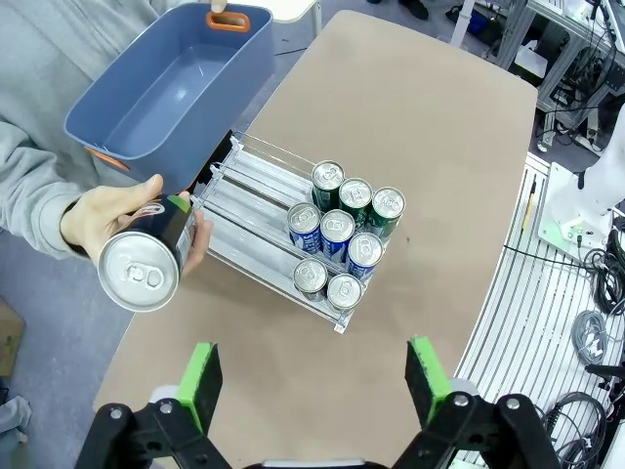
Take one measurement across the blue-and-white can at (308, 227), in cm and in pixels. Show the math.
Actual size ≈ 4.4 cm
Endpoints: (289, 228), (319, 227)
Size in the image = √((319 - 289)² + (228 - 227)²) = 30 px
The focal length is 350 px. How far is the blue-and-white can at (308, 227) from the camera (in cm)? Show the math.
Distance from the camera = focal length · actual size / size in the image = 350 · 4.4 / 30 = 51.3 cm
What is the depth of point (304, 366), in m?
0.597
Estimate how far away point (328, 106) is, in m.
0.753
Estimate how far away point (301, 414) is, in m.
0.571
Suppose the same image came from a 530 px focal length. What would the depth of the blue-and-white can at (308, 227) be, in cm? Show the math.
Distance from the camera = focal length · actual size / size in the image = 530 · 4.4 / 30 = 77.7 cm
